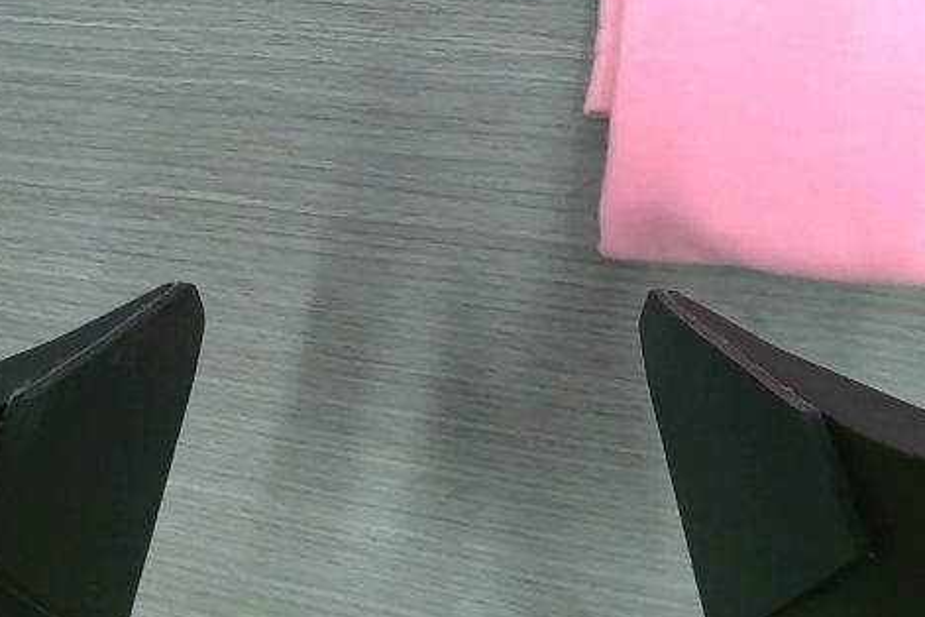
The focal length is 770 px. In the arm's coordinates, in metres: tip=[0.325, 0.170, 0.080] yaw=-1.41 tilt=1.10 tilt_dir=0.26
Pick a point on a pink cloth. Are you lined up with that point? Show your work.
Pink cloth: at (825, 71)
Spot straight below the gripper: (461, 335)
Gap right in the image ~ 0.093 m
Gap up in the image ~ 0.061 m
Image right, in the arm's axes = (cos(yaw), sin(yaw)) = (cos(-1.41), sin(-1.41)) = (0.160, -0.987)
Image up, in the arm's axes = (-sin(yaw), cos(yaw)) = (0.987, 0.160)
Move = gap right * image right + gap up * image up = 0.093 * (0.160, -0.987) + 0.061 * (0.987, 0.160) = (0.075, -0.082) m
Target = tip + move = (0.325, 0.170) + (0.075, -0.082) = (0.400, 0.088) m
Length of the move = sqrt(0.075**2 + (-0.082)**2) = 0.111 m
Lined up (within 0.02 m)? 0.111 >= 0.02, so no
